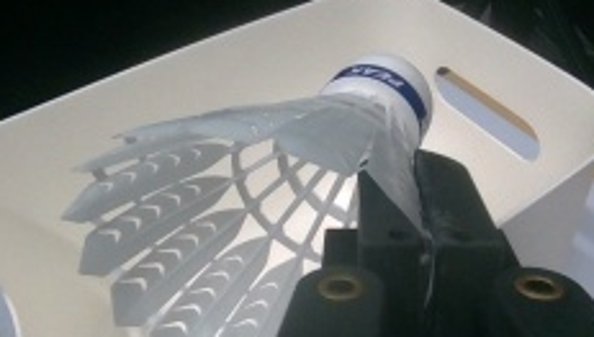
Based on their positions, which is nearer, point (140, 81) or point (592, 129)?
point (592, 129)

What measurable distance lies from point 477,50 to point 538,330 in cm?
24.8

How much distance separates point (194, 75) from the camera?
1.000 ft

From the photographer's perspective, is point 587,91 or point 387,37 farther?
point 387,37

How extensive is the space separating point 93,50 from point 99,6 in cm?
9.0

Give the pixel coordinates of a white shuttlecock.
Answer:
(245, 209)

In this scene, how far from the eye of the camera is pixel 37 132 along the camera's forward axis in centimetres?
28.2

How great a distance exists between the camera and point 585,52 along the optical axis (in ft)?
4.44

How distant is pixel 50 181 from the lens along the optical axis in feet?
0.98

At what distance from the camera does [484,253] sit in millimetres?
76

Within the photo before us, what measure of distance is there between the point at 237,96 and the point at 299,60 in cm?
4.2

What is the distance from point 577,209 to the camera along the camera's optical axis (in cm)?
22.2

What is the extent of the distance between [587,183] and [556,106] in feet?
0.16

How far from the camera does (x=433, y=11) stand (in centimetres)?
30.4

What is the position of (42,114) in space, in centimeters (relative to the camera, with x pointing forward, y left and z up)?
(27.7, 12.0, 2.6)

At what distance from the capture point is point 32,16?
1053 mm

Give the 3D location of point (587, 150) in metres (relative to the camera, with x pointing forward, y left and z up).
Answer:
(0.231, -0.126, 0.008)

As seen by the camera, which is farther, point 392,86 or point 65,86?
point 65,86
